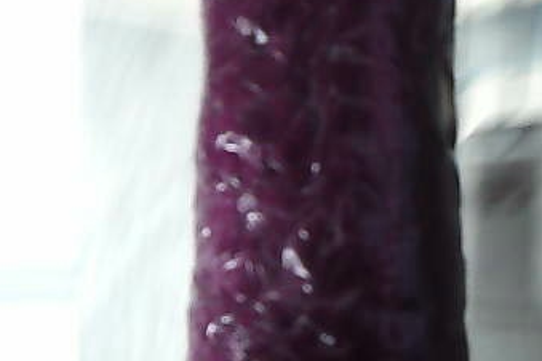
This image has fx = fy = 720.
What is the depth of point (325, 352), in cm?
9.6
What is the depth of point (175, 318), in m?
0.553
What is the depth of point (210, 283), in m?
0.101
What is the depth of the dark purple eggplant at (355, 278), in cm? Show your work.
Real span ≈ 3.9 cm
Edges: (194, 278), (462, 278)
Apparent span = 462 − 194 = 268 px
Depth = focal length × real span ÷ apparent span = 720 × 3.9 ÷ 268 = 10.5 cm
